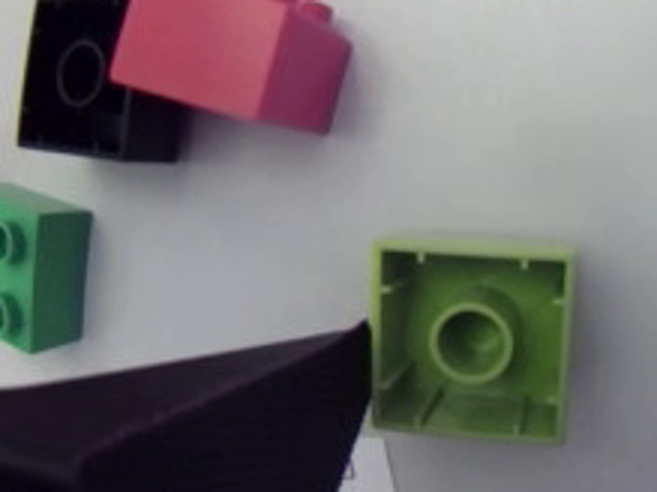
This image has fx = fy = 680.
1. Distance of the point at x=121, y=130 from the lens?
Roughly 13.1 centimetres.
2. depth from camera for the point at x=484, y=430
Close to 10.5 centimetres.
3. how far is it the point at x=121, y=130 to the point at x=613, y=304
I get 10.0 centimetres.
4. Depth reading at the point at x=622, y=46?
It's 11.1 centimetres away.
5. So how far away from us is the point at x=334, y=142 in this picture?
Estimated at 13.2 centimetres.
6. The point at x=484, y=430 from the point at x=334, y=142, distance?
That's roughly 6.1 centimetres.
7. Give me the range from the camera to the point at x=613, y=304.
Roughly 11.6 centimetres.
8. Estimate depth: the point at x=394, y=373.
Its depth is about 11.3 centimetres.
